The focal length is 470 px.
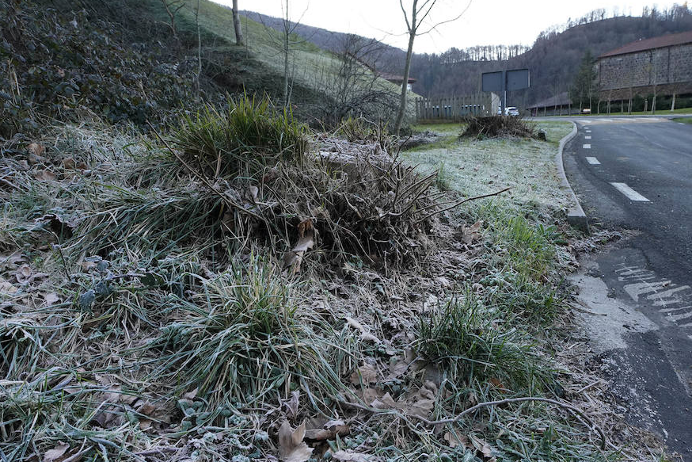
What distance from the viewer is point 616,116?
33795mm

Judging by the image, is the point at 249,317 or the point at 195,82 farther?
the point at 195,82

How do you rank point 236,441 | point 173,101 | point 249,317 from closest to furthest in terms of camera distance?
point 236,441 → point 249,317 → point 173,101

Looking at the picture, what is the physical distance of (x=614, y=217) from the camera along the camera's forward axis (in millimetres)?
5191

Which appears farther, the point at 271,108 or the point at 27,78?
the point at 27,78

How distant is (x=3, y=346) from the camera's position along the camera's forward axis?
6.84 ft

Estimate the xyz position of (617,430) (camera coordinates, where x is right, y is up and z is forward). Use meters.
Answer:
(1.15, -0.84, 1.89)

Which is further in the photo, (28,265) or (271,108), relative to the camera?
(271,108)

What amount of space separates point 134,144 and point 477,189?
366cm

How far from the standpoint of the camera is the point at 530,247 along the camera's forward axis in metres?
3.76

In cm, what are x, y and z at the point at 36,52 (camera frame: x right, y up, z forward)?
(-309, 182, 512)

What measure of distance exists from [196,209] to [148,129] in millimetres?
3247

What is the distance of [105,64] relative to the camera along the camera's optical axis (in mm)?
5695

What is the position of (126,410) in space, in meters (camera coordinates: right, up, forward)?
(-0.79, -0.65, 1.86)

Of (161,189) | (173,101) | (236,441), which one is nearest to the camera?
(236,441)

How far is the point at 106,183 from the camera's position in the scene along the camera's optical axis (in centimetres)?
332

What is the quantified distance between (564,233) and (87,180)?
4077 mm

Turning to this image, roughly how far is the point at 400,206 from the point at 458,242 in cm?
76

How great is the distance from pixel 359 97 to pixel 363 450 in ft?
34.8

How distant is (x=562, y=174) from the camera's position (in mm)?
7503

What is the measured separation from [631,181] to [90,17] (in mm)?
11912

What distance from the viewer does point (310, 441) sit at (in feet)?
5.94

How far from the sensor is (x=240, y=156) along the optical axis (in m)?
3.26
